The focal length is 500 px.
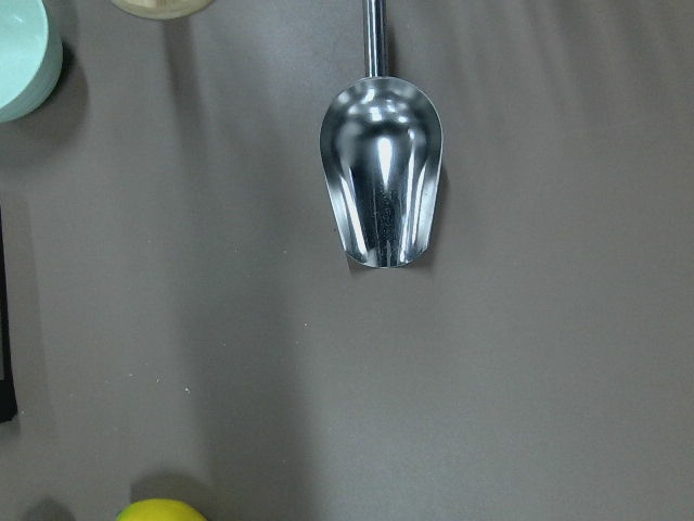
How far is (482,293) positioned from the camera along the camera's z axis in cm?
41.3

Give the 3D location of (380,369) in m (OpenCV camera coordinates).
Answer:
(0.026, 0.091, 0.413)

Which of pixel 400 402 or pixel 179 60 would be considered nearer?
pixel 400 402

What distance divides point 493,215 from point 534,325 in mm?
95

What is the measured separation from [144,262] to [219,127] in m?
0.135

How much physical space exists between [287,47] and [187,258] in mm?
207

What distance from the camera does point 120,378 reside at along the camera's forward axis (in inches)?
16.87

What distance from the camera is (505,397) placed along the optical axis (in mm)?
403

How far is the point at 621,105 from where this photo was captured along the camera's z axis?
418mm

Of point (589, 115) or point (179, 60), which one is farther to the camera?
point (179, 60)

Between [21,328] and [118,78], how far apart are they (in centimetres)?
23.9

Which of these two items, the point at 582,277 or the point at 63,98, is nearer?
the point at 582,277

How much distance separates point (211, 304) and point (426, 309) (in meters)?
0.182

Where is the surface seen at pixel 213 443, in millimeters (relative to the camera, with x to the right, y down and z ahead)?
(-113, 154, 417)

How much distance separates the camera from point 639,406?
1.295ft

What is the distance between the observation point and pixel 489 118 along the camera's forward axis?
0.425m

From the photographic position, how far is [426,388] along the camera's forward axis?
409mm

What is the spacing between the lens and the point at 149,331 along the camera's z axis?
0.431m

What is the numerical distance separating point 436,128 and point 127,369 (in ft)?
1.069

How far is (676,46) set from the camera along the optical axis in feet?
1.375

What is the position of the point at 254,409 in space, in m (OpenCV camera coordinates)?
(-0.078, 0.126, 0.418)
